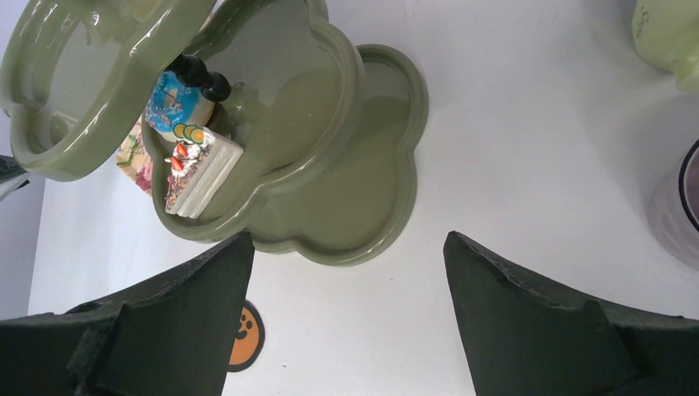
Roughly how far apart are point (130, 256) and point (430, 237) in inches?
18.45

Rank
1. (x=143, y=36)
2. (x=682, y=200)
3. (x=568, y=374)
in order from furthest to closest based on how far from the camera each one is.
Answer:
1. (x=682, y=200)
2. (x=143, y=36)
3. (x=568, y=374)

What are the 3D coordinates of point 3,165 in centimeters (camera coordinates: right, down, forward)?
(-36.5, -3.4, 36.8)

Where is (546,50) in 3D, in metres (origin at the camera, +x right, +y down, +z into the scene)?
(0.176, -0.134, 0.321)

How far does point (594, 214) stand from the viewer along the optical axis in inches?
10.89

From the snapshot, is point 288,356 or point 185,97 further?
point 288,356

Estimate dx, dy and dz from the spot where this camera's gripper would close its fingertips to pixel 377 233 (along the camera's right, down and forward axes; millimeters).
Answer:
(26, 17, 201)

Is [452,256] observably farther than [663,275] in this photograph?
No

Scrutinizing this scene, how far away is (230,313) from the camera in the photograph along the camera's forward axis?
0.119 meters

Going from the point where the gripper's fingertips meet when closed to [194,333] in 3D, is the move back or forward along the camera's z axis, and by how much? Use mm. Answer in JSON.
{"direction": "back", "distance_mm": 57}

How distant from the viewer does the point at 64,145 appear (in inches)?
6.69

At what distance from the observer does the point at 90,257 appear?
0.594 m

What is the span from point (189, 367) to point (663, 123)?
13.62 inches

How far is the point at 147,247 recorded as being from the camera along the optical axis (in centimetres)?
53.0

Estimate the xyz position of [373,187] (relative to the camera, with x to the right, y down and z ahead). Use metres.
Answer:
(0.022, -0.011, 0.364)

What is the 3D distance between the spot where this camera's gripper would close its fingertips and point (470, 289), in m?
0.054

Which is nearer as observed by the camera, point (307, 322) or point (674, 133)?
point (674, 133)

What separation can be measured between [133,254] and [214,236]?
36.6cm

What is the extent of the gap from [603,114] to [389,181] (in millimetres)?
190

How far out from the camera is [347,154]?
15.34 inches

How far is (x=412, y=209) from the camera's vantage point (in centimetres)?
34.7

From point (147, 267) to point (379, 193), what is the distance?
0.380 metres

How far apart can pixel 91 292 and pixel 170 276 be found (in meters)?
0.620

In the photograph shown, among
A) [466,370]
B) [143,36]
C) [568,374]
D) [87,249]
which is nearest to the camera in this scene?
[568,374]

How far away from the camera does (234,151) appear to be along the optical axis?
279 mm

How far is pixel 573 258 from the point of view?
0.909 feet

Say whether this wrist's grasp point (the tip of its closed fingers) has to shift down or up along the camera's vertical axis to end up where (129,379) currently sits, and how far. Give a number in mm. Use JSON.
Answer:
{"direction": "down", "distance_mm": 17}
